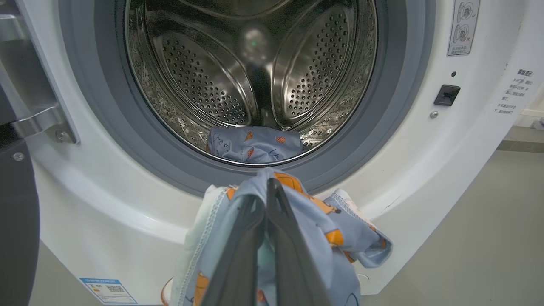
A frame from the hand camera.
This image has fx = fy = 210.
1. Point column 456, row 260 is how far from the camera in m?
~0.552 m
2. What's the distance from my viewpoint to point column 457, row 281 in m?
~0.502 m
3. Ranking point column 439, row 284 and point column 479, row 201 by distance from the camera, which comes out farther?
Point column 479, row 201
